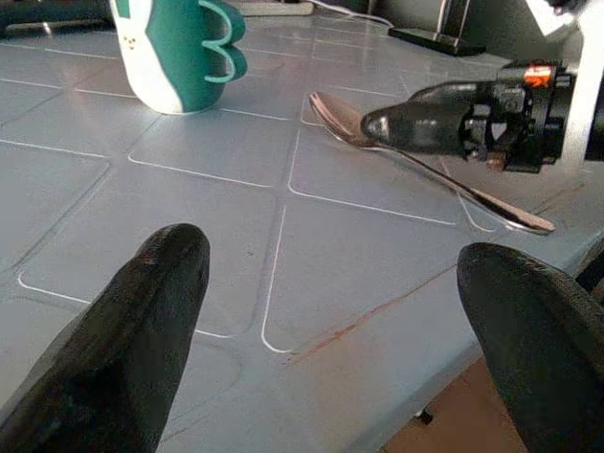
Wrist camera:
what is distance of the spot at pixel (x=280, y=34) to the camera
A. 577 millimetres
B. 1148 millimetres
A. 577 millimetres

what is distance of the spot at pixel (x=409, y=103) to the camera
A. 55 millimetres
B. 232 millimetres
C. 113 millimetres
B. 232 millimetres

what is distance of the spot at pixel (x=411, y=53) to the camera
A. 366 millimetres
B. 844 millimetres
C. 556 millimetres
C. 556 millimetres

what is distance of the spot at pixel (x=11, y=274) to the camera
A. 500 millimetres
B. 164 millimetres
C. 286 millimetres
B. 164 millimetres

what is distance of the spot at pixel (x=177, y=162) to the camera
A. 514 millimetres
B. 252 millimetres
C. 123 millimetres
B. 252 millimetres

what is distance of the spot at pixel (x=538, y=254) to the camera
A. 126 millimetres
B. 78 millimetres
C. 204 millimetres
C. 204 millimetres

